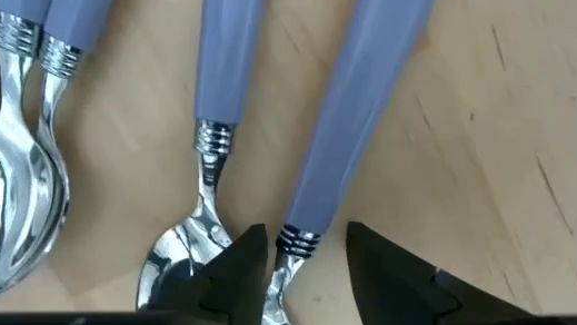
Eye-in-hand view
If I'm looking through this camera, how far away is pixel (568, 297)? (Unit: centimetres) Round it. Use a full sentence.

The camera depth at pixel (568, 297) is 10 centimetres.

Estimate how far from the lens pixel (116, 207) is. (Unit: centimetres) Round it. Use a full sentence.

From the look of it, pixel (116, 207) is 10 centimetres from the camera.

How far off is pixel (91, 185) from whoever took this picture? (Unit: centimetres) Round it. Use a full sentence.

Pixel (91, 185) appears at a camera distance of 10 centimetres.

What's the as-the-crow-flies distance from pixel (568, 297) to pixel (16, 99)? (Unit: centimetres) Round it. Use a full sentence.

Pixel (16, 99) lies at a distance from pixel (568, 297) of about 16 centimetres.

